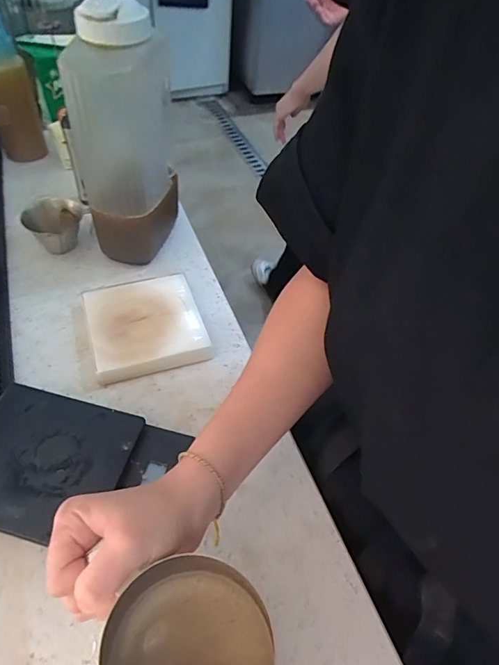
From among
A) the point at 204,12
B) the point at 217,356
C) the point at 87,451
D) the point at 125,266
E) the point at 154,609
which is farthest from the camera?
the point at 204,12

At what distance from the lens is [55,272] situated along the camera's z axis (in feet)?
1.792

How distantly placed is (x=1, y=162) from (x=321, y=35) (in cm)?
199.7

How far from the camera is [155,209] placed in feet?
1.653

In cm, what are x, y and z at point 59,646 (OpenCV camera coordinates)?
(-13.4, 22.2, 30.1)

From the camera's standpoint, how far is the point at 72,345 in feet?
1.556

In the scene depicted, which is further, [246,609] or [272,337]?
[272,337]

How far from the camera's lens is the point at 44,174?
2.235ft

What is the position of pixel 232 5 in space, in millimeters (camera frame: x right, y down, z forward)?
(-70, -1329, 1834)

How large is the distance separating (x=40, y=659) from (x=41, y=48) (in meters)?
0.663

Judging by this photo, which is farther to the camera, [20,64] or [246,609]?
[20,64]

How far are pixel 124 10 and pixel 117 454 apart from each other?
0.381 metres

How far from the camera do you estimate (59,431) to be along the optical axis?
14.98 inches

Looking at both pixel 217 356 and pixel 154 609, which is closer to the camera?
pixel 154 609

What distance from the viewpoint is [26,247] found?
1.883 feet

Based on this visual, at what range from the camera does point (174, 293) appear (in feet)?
1.648

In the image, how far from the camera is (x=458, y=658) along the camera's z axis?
314mm

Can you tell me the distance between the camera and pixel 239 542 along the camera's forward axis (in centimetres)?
35.4

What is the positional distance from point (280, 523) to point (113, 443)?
0.518ft

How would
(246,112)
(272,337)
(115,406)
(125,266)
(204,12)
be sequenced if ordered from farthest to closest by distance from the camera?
(246,112)
(204,12)
(125,266)
(115,406)
(272,337)

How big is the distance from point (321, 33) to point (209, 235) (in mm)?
1225

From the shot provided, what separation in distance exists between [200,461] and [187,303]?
0.250m

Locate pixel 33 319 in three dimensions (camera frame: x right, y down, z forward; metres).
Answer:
(-0.245, -0.015, 0.495)
